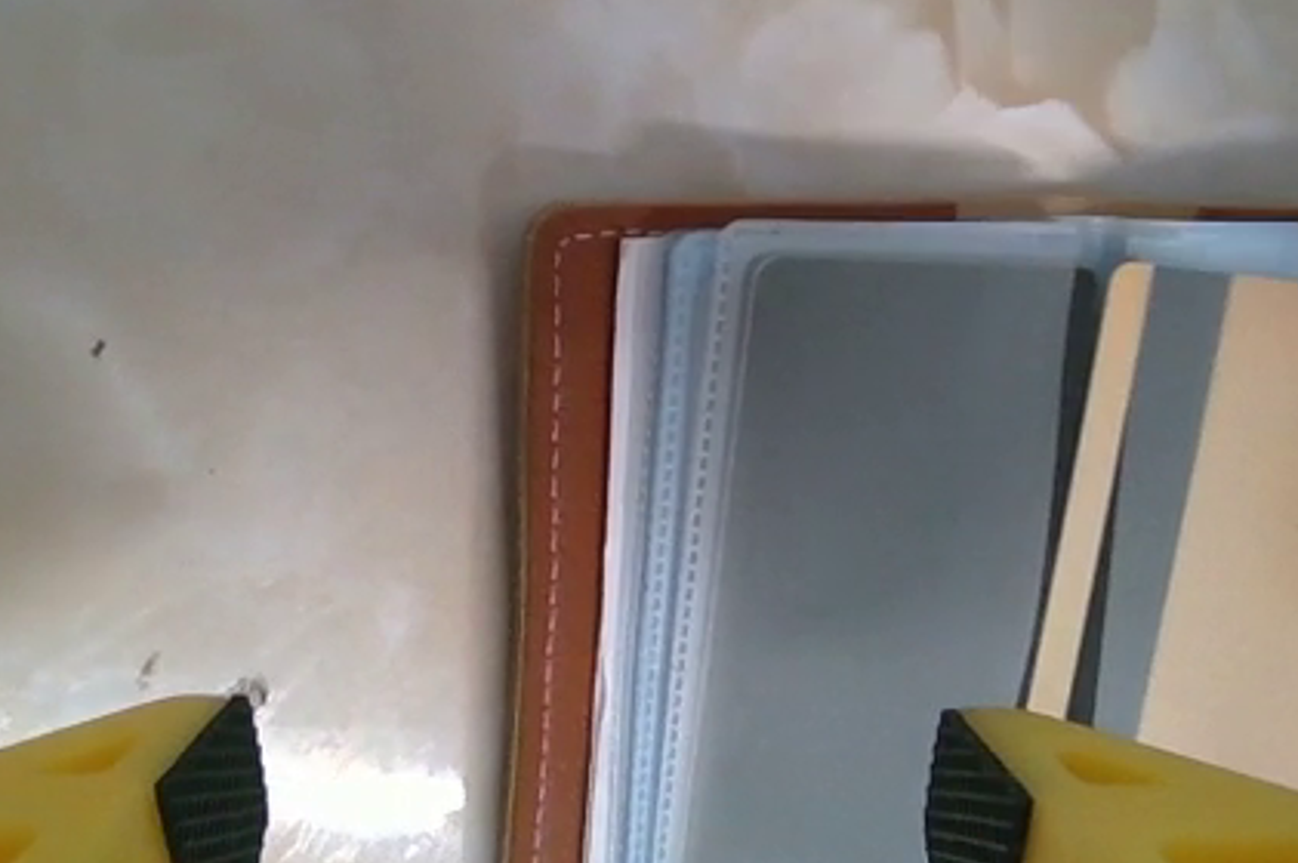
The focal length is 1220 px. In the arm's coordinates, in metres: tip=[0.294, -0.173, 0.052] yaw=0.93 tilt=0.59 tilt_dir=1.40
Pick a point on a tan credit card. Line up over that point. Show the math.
Tan credit card: pixel (1265, 507)
Spot straight below the gripper: (402, 580)
Gap right in the image ≈ 0.125 m
Gap up in the image ≈ -0.009 m (as if seen from straight overhead; perspective puts the point's pixel above the landing spot)
Image right, in the arm's axes = (cos(yaw), sin(yaw)) = (cos(0.93), sin(0.93)) = (0.598, 0.802)
Image up, in the arm's axes = (-sin(yaw), cos(yaw)) = (-0.802, 0.598)
Move = gap right * image right + gap up * image up = 0.125 * (0.598, 0.802) + (-0.009) * (-0.802, 0.598) = (0.082, 0.095) m
Target = tip + move = (0.294, -0.173) + (0.082, 0.095) = (0.376, -0.078) m
Length of the move = sqrt(0.082^2 + 0.095^2) = 0.125 m
Lined up before moving (within 0.02 m)? 0.125 >= 0.02, so no
